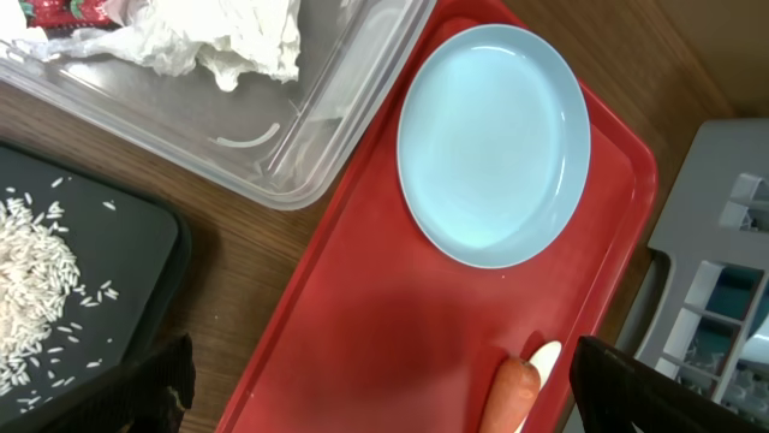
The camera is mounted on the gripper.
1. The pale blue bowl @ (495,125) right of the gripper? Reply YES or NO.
YES
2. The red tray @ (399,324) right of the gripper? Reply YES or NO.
YES
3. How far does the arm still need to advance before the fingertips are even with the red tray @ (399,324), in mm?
168 millimetres
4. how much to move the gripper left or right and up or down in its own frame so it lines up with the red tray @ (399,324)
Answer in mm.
12 millimetres to the right and 138 millimetres down
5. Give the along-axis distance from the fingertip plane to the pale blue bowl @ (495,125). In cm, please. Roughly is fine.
25 centimetres
